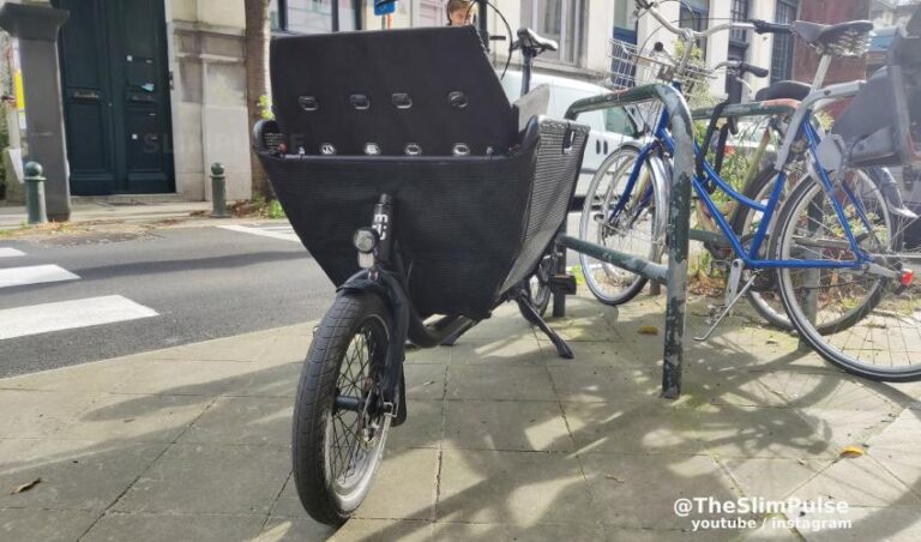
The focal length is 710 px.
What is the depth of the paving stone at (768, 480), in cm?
244.5
